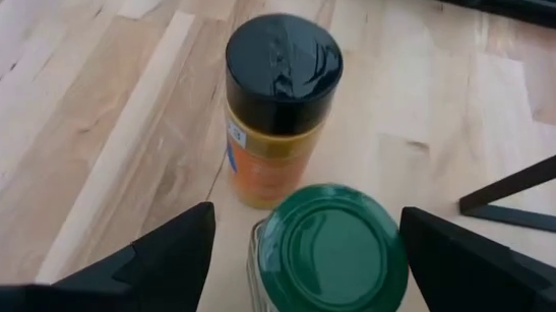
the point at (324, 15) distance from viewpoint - 11.8in.
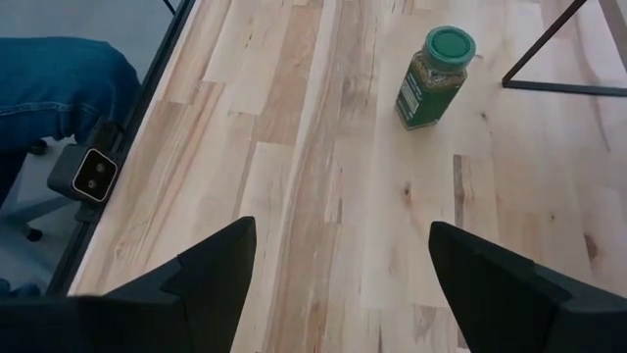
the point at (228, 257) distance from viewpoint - 3.1in.
